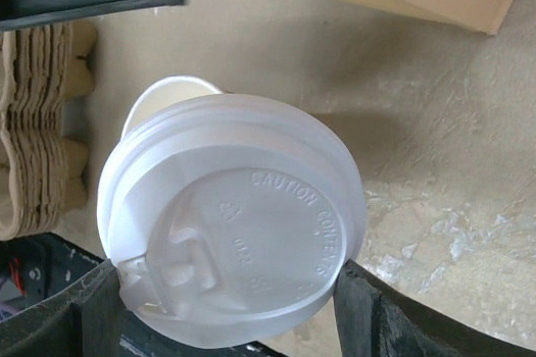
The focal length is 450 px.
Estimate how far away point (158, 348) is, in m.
0.403
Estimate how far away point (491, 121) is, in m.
0.222
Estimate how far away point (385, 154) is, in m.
0.257
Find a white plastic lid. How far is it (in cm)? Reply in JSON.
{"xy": [231, 195], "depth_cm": 12.6}
